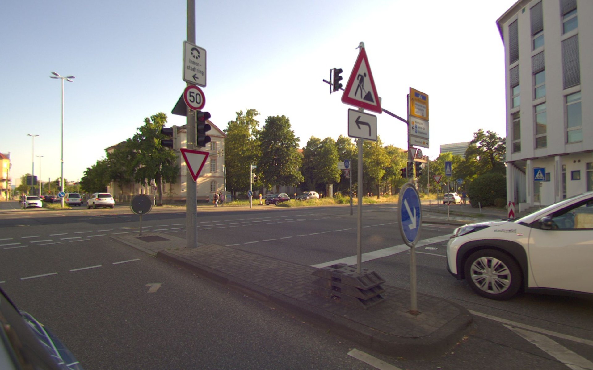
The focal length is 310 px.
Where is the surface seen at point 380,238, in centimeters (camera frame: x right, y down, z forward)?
(286, 173, 998)

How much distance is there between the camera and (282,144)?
59.6m

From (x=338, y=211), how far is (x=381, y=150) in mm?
26543

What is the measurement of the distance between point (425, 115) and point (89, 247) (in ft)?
54.8

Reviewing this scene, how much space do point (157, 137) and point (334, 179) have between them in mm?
37602

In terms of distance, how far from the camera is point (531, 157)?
2303cm

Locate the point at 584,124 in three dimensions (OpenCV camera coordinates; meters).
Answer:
(22.24, -4.38, 23.44)

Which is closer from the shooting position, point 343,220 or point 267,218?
point 343,220

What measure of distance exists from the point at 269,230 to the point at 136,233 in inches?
192

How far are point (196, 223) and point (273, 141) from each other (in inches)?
1718

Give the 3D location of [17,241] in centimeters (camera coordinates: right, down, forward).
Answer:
(-826, 168, 929)

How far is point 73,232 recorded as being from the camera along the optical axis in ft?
37.4

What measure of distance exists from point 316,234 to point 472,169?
45.3 meters

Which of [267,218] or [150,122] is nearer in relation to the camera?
[267,218]

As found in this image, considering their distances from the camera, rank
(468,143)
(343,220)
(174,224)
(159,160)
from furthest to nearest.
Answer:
(159,160), (468,143), (343,220), (174,224)

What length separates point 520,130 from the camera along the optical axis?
24113 mm

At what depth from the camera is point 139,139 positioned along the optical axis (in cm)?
5422

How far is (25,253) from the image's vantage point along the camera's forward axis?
7485 millimetres

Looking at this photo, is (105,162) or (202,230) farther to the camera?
(105,162)

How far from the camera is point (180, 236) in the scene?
10.5 meters

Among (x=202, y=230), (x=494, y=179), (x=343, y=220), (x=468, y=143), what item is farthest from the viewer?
(x=468, y=143)

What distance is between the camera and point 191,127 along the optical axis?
5688 cm

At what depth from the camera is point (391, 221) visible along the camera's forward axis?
16824 mm
